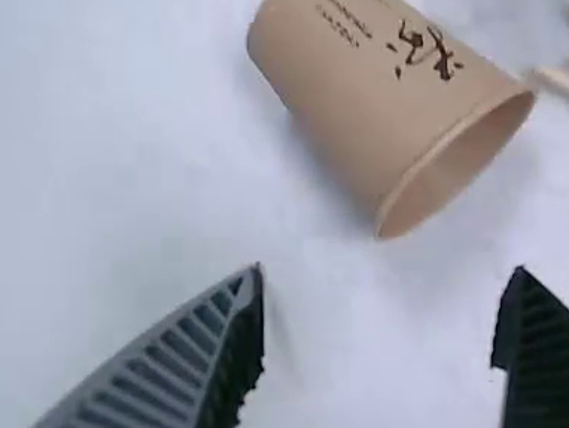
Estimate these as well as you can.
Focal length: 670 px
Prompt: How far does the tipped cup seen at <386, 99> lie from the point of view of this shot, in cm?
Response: 20.7 cm

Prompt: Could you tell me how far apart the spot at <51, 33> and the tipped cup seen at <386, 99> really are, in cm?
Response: 22.0 cm

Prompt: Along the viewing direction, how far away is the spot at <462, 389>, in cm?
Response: 27.9 cm

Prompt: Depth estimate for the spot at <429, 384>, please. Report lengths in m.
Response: 0.285 m

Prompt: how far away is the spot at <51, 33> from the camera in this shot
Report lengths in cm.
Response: 35.3 cm

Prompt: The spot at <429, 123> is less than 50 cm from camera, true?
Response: yes

